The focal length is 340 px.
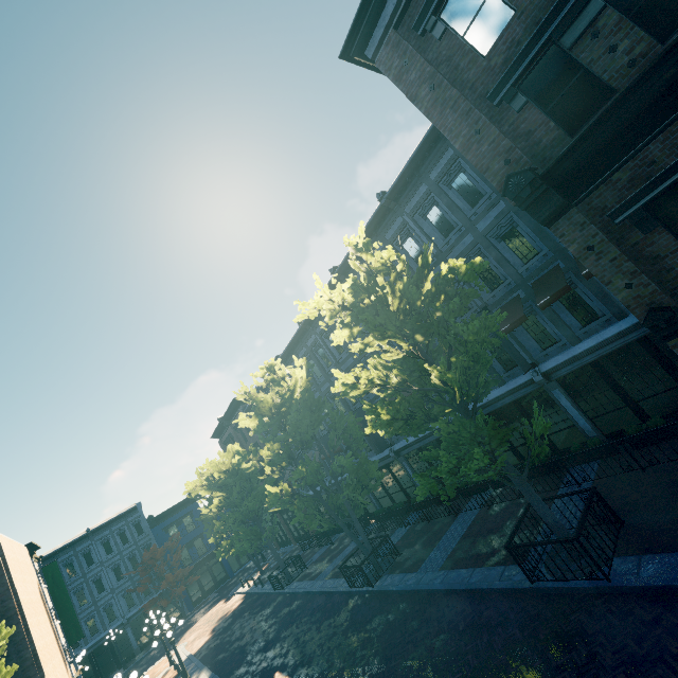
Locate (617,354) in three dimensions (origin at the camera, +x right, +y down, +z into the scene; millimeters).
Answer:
(9498, 525, 11578)

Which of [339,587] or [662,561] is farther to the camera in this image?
[339,587]

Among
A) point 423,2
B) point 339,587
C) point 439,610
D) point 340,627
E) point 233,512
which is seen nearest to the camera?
point 423,2

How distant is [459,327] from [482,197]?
775 cm

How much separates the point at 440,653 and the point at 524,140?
13197 mm

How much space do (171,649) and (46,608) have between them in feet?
41.2

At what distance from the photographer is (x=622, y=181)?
7301 millimetres

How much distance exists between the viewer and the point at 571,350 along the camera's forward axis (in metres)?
12.2

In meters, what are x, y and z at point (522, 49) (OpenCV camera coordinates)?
(4.10, -6.46, 7.56)

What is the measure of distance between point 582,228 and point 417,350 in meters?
4.86

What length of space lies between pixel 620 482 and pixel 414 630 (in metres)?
7.74

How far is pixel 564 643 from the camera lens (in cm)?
697

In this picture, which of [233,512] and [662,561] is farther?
[233,512]

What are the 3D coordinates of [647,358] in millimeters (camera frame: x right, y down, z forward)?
(10056, 638, 11039)

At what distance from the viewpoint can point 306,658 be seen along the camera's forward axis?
13.0 metres

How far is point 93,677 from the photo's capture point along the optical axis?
1281 inches

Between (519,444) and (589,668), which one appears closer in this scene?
(589,668)

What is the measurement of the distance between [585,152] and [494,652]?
448 inches

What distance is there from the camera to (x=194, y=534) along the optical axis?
41.9m

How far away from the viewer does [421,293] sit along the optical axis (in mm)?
9000

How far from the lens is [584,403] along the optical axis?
1272 centimetres

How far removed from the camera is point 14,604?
52.5 feet

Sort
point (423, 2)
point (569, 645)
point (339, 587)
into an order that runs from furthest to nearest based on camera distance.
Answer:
point (339, 587), point (423, 2), point (569, 645)
